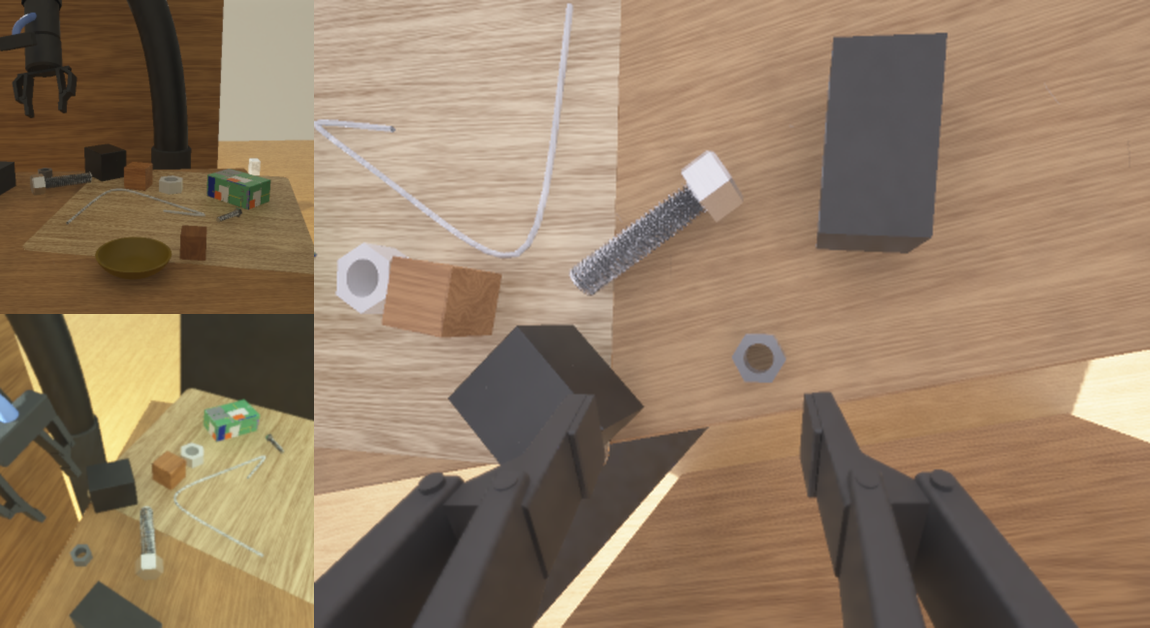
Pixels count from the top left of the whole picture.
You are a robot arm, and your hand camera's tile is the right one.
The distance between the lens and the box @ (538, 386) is 8.0 inches.
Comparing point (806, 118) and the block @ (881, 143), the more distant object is point (806, 118).
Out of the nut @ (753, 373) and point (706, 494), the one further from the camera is point (706, 494).
